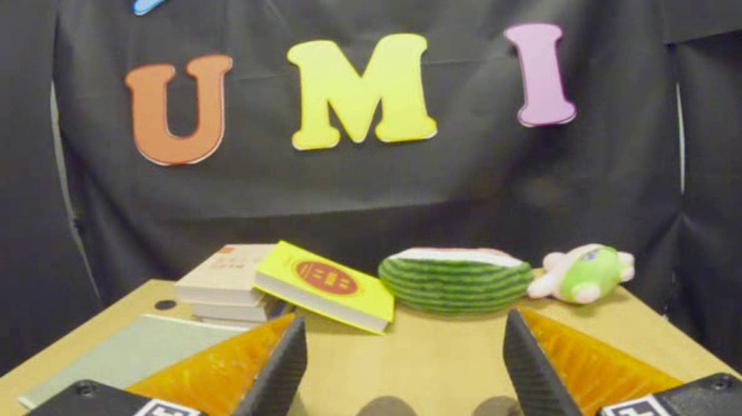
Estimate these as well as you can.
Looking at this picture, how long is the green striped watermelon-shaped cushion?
11.8in
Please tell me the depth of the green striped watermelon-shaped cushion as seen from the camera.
29.2in
